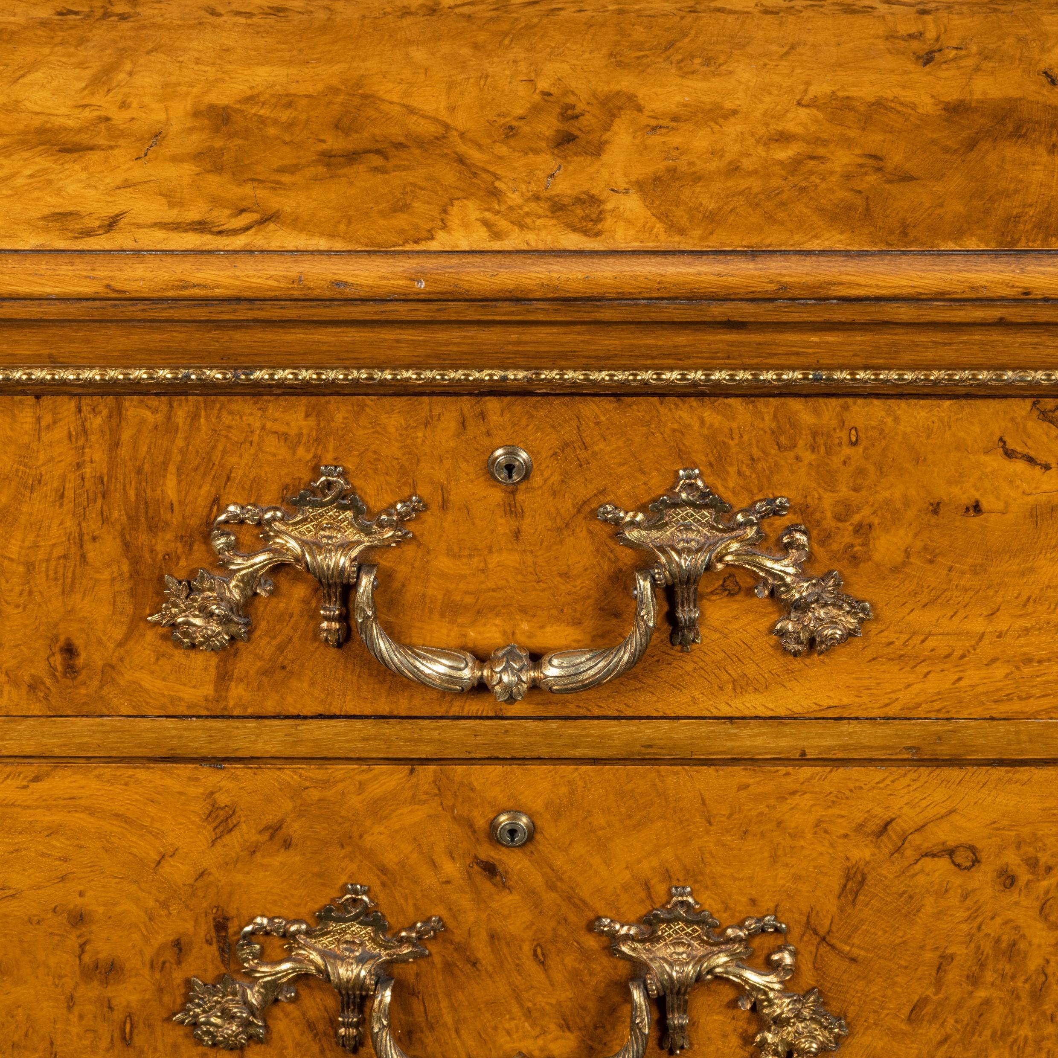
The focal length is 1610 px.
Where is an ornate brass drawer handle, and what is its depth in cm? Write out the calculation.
Location: (509, 668)
Endpoints: (165, 583), (869, 609)
Span in the image = sqrt((869 - 165)**2 + (609 - 583)**2) = 704 px
Physical span ~ 30.0 cm
Depth = focal length * physical span / span in the image = 1610 * 30.0 / 704 = 68.6 cm
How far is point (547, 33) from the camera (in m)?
0.73
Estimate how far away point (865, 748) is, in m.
0.71
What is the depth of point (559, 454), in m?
0.69
